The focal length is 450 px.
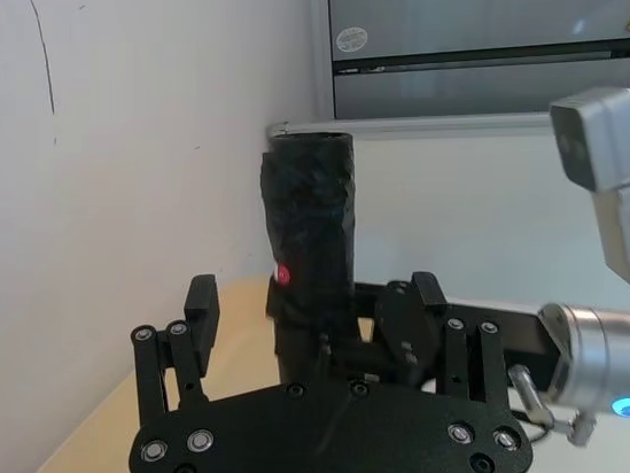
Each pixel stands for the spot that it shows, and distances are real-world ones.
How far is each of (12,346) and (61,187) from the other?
0.139m

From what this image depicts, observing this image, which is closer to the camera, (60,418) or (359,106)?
(60,418)

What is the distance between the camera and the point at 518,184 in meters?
0.740

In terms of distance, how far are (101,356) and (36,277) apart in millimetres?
120

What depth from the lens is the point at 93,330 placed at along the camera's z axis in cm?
44.5

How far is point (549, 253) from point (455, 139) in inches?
9.79

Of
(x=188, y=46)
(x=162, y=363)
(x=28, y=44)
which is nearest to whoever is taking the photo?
(x=162, y=363)

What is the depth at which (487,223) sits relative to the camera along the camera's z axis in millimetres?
773

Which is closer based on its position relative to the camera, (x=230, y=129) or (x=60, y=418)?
(x=60, y=418)

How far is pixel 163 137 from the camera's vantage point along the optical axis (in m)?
0.535

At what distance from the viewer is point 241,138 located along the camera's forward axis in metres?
0.737

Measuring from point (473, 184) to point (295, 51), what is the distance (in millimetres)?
470

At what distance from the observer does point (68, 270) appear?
0.410 m

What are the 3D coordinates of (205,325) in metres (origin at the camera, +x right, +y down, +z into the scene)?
(-0.040, 0.033, 0.167)

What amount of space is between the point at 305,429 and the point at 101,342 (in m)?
0.406

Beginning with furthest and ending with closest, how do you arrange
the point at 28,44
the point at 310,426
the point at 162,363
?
the point at 28,44
the point at 162,363
the point at 310,426

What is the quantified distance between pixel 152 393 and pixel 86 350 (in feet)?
1.129

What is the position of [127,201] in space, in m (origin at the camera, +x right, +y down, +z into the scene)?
(-0.201, -0.037, 0.483)

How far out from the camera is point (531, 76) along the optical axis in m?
0.955

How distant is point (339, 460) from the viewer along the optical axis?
11.0cm

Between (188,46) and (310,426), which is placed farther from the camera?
(188,46)

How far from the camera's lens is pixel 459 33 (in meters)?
0.968

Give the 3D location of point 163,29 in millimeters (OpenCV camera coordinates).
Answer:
(-174, -238, 519)
